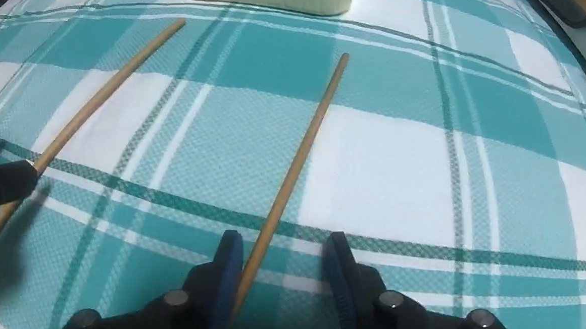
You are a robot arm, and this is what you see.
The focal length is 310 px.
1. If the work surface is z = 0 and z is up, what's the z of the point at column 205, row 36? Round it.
approximately 0.00 m
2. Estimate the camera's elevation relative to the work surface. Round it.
approximately 0.13 m
